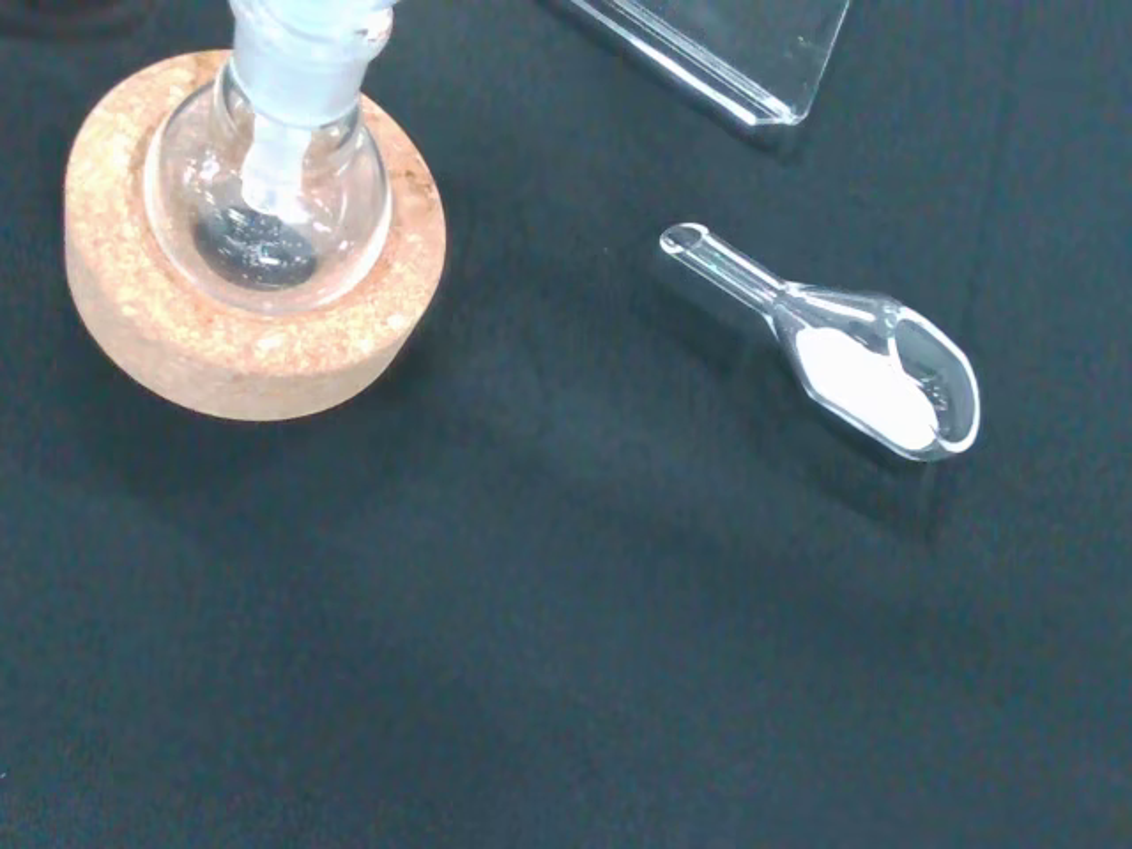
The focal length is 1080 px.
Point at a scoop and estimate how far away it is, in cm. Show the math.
Location: (867, 354)
Opposite edges: (670, 226), (976, 430)
Size in the image = sqrt((976 - 670)^2 + (430 - 226)^2) = 368 px
True size ≈ 10.6 cm
Depth = focal length * true size / size in the image = 1080 * 10.6 / 368 = 31.1 cm
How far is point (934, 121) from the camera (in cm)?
37.8
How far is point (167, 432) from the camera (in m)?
0.237
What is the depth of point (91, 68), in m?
0.258
